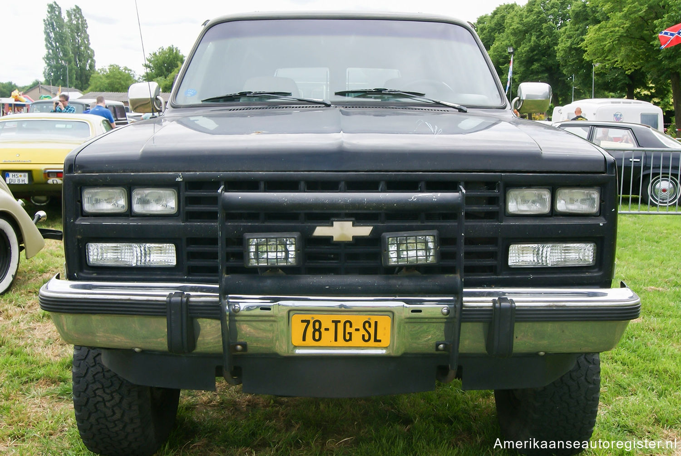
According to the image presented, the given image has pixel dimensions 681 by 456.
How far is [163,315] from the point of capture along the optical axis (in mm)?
2131

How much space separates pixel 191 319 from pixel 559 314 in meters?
1.29

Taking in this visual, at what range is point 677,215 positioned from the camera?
31.8 feet

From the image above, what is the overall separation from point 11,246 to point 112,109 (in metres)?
18.5

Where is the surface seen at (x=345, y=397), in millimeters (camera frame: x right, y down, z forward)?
(19, 624, 2264)

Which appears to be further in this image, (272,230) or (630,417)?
(630,417)

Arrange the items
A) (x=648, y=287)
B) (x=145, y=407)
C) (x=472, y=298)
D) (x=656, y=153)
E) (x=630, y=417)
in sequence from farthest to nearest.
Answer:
(x=656, y=153), (x=648, y=287), (x=630, y=417), (x=145, y=407), (x=472, y=298)

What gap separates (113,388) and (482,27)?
71.9 metres

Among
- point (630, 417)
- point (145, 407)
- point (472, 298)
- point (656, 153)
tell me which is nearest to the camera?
point (472, 298)

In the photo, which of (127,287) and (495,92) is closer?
(127,287)

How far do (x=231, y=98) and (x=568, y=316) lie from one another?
2.06 metres

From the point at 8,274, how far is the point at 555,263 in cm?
466

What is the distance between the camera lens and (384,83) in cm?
343

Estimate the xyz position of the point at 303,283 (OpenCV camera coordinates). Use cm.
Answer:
(-13, 19, 210)

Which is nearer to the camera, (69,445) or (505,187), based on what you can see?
(505,187)

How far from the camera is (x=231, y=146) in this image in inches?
88.3

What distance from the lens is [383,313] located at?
2.07m

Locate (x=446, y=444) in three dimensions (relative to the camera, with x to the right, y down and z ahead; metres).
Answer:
(0.50, 1.02, 2.88)

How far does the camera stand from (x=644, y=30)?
1228 inches

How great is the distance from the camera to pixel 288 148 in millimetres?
2209

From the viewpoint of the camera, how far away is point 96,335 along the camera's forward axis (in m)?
2.19

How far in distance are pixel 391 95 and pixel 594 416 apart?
1.86 meters

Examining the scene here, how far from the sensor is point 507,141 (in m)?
2.38
